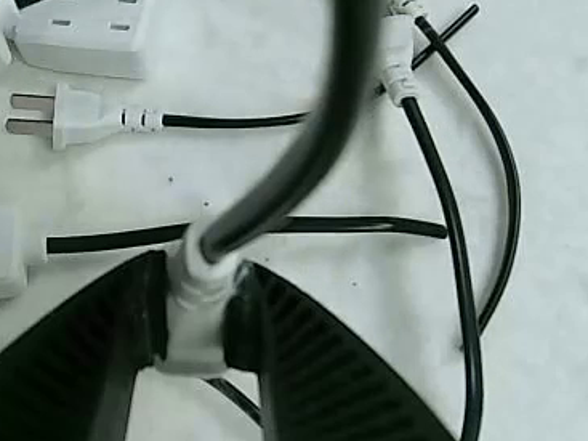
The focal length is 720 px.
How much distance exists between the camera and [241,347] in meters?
0.128

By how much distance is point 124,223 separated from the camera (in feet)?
0.786

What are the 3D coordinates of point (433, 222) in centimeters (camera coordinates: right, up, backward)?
(4.6, 0.0, -24.3)

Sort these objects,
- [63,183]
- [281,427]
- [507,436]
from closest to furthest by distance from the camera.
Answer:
[281,427] → [507,436] → [63,183]

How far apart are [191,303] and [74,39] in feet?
0.489

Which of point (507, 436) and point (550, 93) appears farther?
point (550, 93)

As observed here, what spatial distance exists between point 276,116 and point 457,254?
7.8 centimetres

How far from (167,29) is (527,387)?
0.574 ft

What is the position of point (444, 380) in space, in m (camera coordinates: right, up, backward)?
(0.045, -0.048, -0.224)

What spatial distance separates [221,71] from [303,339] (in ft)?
0.550

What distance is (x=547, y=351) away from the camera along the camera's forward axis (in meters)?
0.228

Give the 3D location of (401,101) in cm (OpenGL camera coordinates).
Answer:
(3.7, 4.1, -25.0)

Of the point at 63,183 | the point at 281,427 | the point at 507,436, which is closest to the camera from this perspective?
the point at 281,427

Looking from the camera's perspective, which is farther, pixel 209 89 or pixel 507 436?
pixel 209 89

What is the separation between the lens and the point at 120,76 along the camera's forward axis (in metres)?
0.258

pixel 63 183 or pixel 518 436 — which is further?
pixel 63 183

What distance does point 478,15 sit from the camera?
276 millimetres

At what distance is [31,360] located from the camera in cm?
10.2

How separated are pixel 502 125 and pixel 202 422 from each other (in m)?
0.143

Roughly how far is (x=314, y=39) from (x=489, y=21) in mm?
66

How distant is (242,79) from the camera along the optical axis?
0.262 meters

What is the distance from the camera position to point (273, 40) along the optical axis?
26.9 centimetres

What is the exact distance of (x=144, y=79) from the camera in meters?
0.261
